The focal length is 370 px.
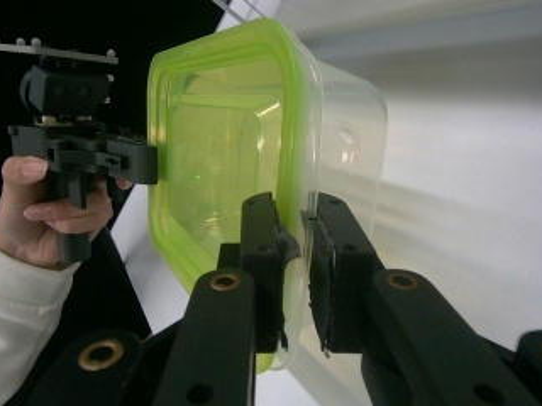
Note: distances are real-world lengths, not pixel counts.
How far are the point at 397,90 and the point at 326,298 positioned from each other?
173 millimetres

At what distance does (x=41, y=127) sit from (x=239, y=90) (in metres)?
0.161

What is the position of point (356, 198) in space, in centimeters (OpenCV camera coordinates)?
(3.6, -0.2, 15.5)

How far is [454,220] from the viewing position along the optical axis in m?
0.162

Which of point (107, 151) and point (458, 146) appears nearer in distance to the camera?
point (458, 146)

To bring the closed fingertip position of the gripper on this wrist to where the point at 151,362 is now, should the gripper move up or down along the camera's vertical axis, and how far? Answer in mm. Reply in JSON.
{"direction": "down", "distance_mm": 18}

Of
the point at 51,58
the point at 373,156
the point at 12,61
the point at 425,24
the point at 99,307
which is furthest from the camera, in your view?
the point at 99,307

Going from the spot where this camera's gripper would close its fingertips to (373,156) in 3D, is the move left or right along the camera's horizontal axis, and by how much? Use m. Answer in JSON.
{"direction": "right", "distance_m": 0.037}

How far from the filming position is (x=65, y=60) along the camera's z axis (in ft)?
0.852

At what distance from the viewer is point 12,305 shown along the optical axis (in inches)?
12.16

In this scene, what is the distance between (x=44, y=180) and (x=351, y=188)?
23.8 cm

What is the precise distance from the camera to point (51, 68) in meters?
0.254

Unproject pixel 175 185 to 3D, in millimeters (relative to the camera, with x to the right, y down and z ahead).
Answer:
(-53, -10, 204)

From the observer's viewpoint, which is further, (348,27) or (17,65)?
(17,65)

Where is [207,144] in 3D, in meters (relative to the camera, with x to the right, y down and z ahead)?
(-0.032, -0.029, 0.183)

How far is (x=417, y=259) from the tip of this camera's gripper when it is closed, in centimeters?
8.5

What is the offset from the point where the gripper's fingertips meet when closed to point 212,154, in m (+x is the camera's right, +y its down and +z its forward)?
(-0.034, -0.030, 0.069)

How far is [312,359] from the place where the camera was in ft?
0.623

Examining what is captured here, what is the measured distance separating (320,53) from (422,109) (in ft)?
0.399

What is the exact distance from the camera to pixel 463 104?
180mm

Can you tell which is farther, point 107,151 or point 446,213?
point 107,151

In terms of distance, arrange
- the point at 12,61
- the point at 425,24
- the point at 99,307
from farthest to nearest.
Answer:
the point at 99,307 → the point at 12,61 → the point at 425,24

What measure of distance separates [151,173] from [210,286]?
16.8 centimetres

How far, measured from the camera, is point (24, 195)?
10.59 inches

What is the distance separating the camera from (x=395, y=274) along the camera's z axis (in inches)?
2.79

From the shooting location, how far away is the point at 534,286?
13.2cm
